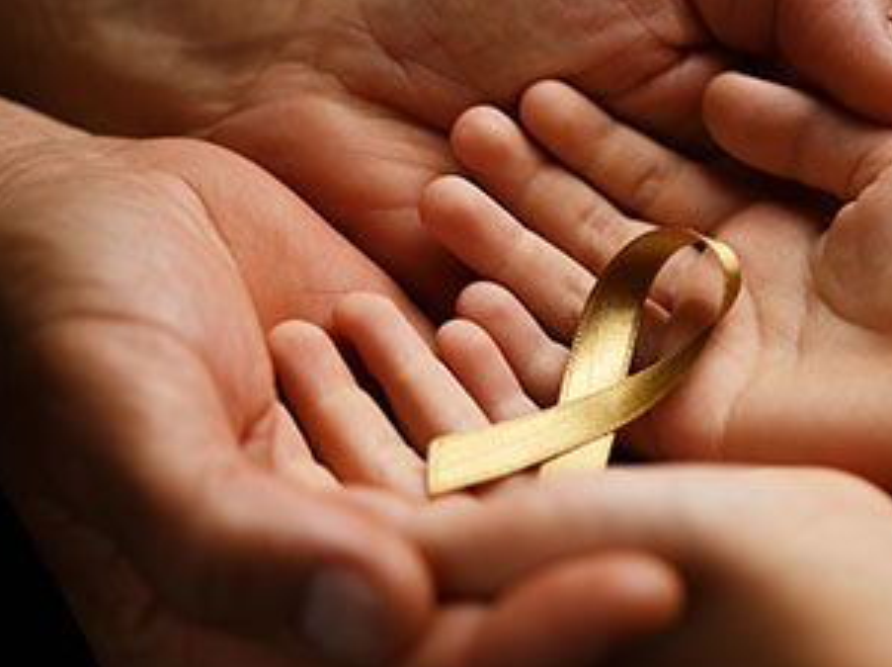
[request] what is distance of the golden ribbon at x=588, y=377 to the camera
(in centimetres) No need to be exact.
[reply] 22 centimetres
